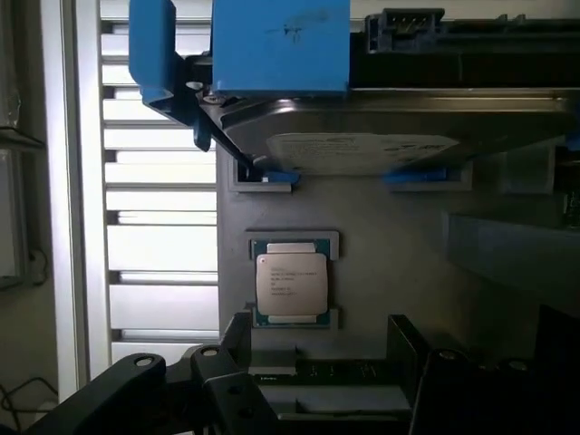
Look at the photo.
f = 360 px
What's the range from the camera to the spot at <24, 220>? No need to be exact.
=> Roughly 100 cm.
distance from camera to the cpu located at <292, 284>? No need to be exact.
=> 21 cm.
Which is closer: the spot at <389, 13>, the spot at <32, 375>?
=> The spot at <389, 13> is the nearer one.
